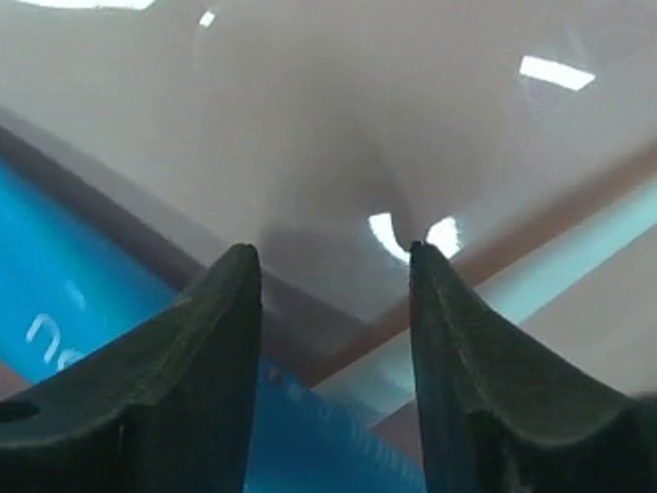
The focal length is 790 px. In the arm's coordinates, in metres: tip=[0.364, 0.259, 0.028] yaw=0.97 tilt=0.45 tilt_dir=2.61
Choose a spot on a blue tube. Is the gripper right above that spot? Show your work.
Blue tube: pixel (10, 266)
Spot straight below the gripper: (337, 241)
Gap right in the image ≈ -0.059 m
Gap up in the image ≈ 0.005 m, after correcting for the viewing angle (in raw pixels, the point is below the landing spot)
Image right, in the arm's axes = (cos(yaw), sin(yaw)) = (cos(0.97), sin(0.97)) = (0.565, 0.825)
Image up, in the arm's axes = (-sin(yaw), cos(yaw)) = (-0.825, 0.565)
Move = gap right × image right + gap up × image up = -0.059 × (0.565, 0.825) + 0.005 × (-0.825, 0.565) = (-0.037, -0.046) m
New position = tip + move = (0.364, 0.259) + (-0.037, -0.046) = (0.327, 0.213) m
Length of the move = √((-0.037)² + (-0.046)²) = 0.059 m
Lined up (within 0.02 m)? 0.059 ≥ 0.02, so no
